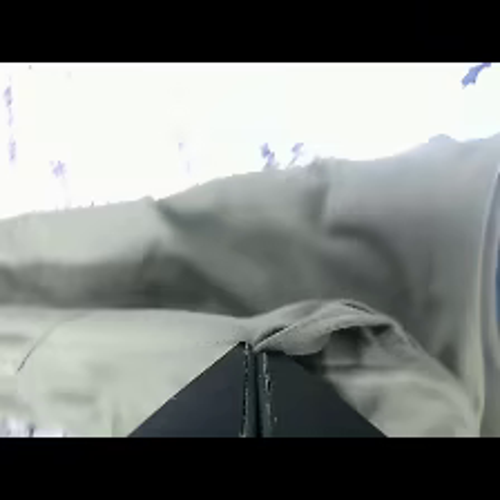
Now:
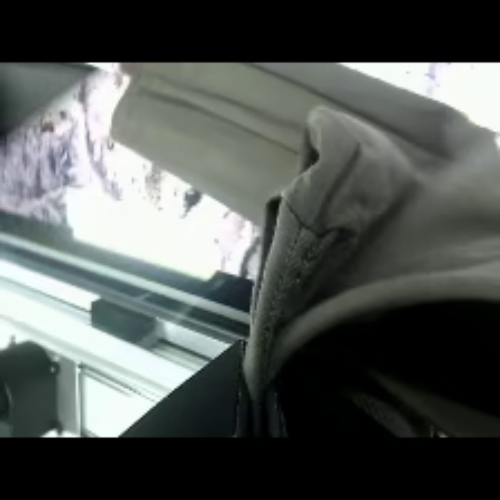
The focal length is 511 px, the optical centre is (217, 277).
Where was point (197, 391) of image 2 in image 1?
on the gripper
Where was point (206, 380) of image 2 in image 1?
on the gripper
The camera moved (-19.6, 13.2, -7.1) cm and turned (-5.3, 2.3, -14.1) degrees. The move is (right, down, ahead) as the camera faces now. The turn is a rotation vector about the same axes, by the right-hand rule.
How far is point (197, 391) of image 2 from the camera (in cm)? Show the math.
Same point in image 1: it moves with the camera, so can't triangulate
Depth by eye ≈ 12.2 cm
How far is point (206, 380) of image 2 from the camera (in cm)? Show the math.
Same point in image 1: it moves with the camera, so can't triangulate
Depth by eye ≈ 12.9 cm
